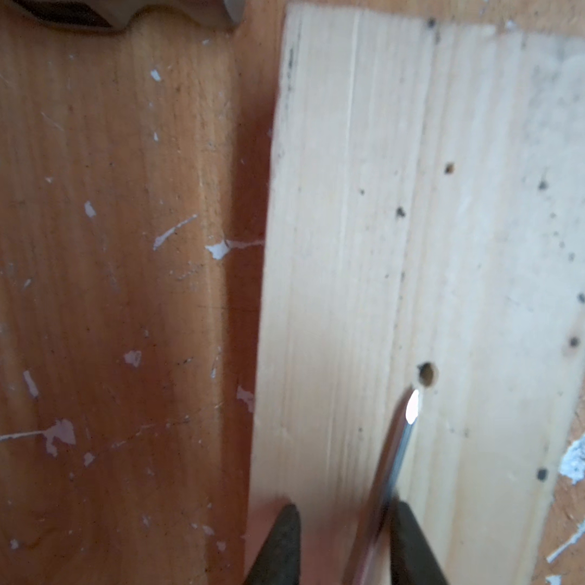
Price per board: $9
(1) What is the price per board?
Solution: Each board costs $9.
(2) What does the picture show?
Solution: It shows a thin metal rod at a robot's gripper, pointing at a hole in a pale wooden board.
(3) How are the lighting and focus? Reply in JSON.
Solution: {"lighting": "soft, with a shadow left of the board", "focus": "slightly soft overall"}
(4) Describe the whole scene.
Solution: A pale wooden board with small holes and dark spots lies on a worn, orange-brown wooden surface flecked with white marks. Two dark gripper fingertips show at the bottom edge, with a thin metal rod between them pointing toward a hole in the board. Part of a dark brownish object is visible in the top left corner.
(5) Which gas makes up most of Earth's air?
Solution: Nitrogen makes up most of Earth's air.
